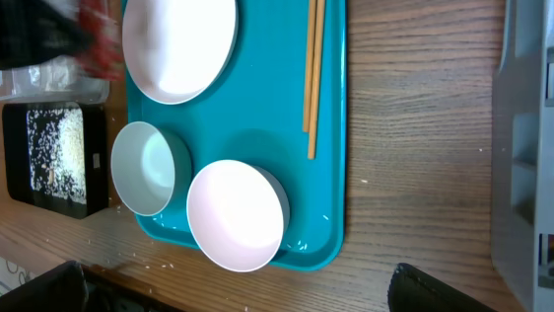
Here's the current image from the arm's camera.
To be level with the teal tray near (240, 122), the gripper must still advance 28.9 centimeters.
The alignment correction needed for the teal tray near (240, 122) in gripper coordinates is 0.3 centimeters to the right and 4.3 centimeters down.
